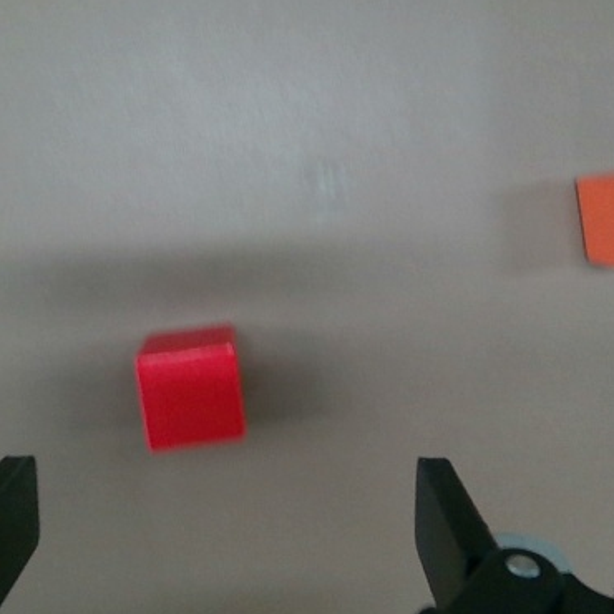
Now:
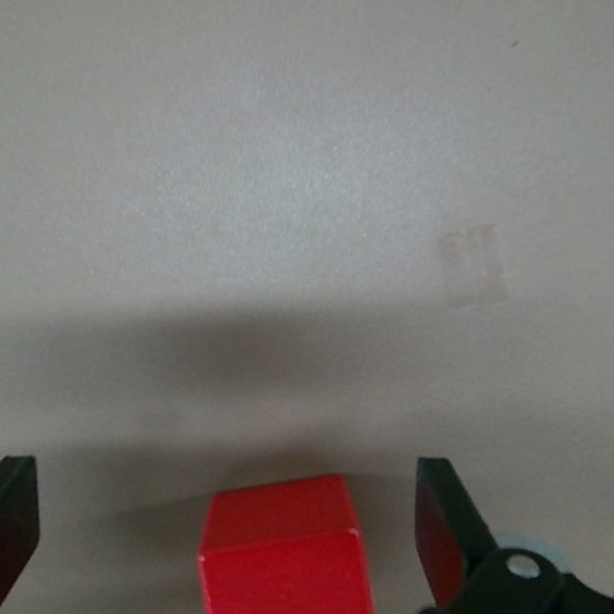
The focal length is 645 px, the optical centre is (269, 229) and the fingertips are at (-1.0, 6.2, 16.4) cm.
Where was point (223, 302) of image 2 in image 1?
[155, 209]
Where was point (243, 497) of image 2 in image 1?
[166, 337]
